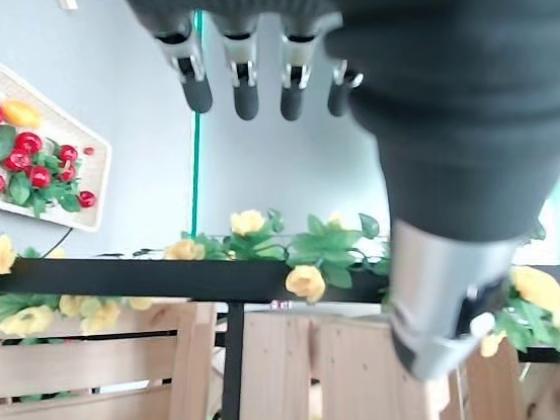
How far apart are the spot at pixel (487, 252) and the spot at pixel (47, 19) in real space, point to point? Roughly is fine. It comes to 1416 millimeters.
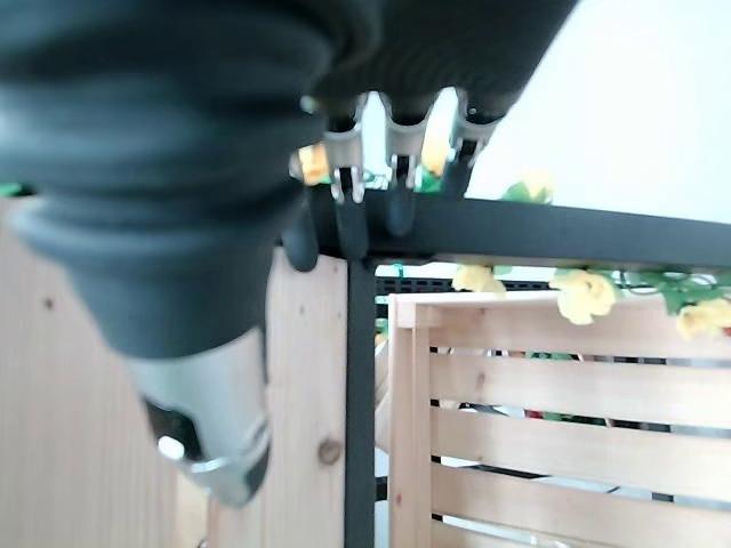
How far apart are the spot at pixel (414, 493) and the spot at pixel (195, 429) in real space, point to point? Roughly is fine. It comes to 381 millimeters.
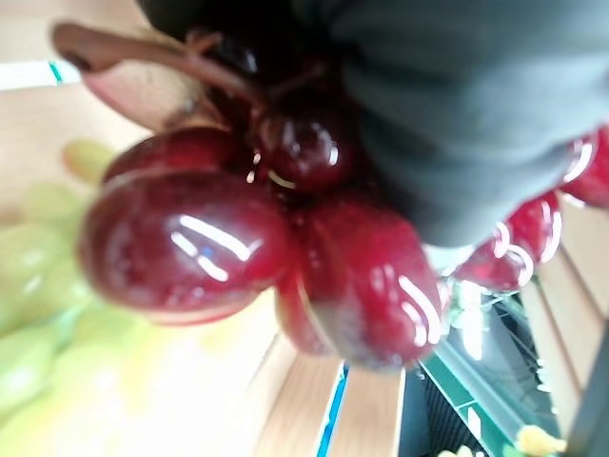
How far apart are the spot at pixel (59, 375) and the spot at pixel (328, 197) in real space, point to point? Roughly is fine. It comes to 115 millimeters.
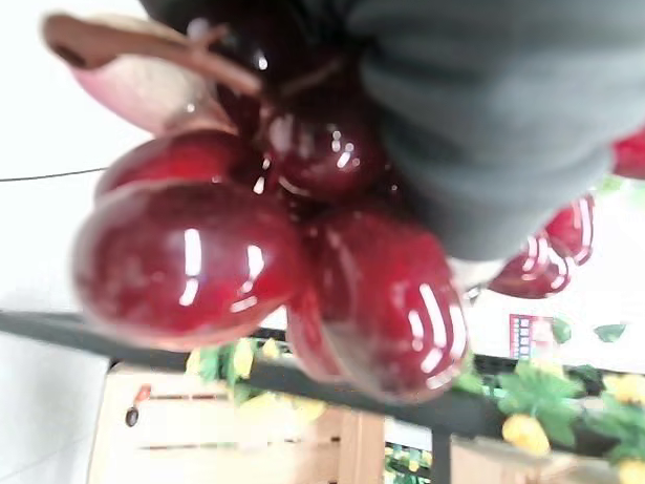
How far apart are the spot at pixel (156, 176) and the spot at pixel (365, 140) in real space, point to point? Roughly is fine. It comes to 45 millimeters.
